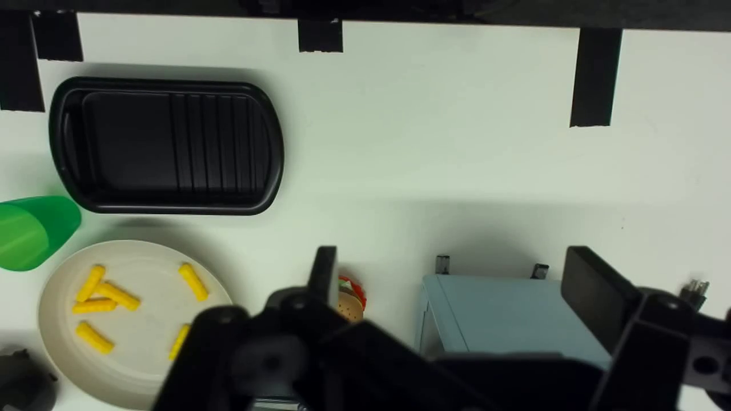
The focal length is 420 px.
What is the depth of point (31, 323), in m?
0.563
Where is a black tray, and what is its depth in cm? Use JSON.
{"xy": [132, 143], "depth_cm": 49.5}
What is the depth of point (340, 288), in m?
0.523
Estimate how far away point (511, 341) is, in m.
0.396
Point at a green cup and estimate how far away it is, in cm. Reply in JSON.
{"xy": [54, 222], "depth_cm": 46.1}
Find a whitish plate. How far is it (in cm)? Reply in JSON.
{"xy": [145, 327], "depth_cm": 56.6}
